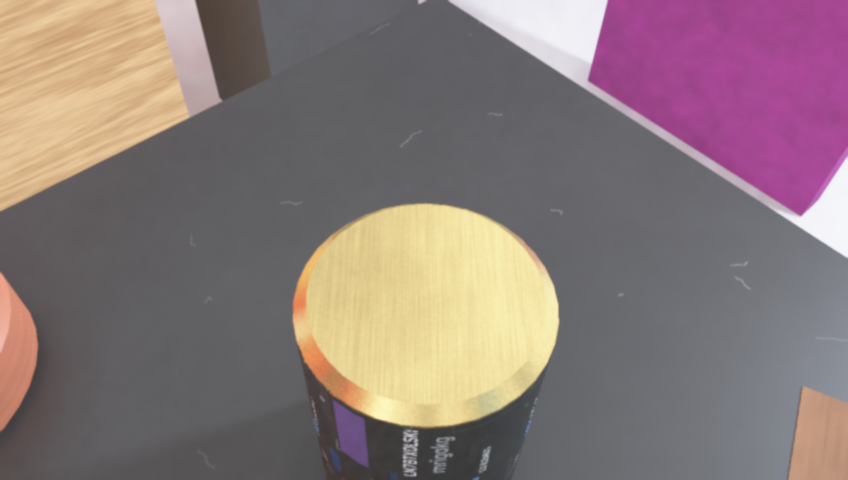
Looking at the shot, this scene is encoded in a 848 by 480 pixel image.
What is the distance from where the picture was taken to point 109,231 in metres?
0.35

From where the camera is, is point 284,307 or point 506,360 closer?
point 506,360

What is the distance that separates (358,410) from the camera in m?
0.18

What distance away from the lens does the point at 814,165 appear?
141.5 centimetres

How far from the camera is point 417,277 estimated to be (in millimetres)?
204

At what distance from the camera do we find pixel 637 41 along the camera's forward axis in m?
1.58

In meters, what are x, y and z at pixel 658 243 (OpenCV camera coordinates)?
(0.115, 0.002, 0.356)

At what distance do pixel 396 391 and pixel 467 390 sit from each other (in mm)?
18

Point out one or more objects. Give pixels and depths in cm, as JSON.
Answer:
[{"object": "can", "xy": [423, 345], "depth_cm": 19.0}]

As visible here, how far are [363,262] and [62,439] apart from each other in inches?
6.49

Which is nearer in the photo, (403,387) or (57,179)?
(403,387)

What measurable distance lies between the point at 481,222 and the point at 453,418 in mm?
62

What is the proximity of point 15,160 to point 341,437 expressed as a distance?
1093 millimetres

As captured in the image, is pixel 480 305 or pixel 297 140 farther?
pixel 297 140

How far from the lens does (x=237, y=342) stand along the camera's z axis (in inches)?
12.42

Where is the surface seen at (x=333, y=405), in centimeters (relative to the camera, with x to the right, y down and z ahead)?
(-2.4, 4.4, 19.1)

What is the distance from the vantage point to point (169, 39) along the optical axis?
1.83 meters

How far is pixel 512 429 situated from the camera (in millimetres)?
204
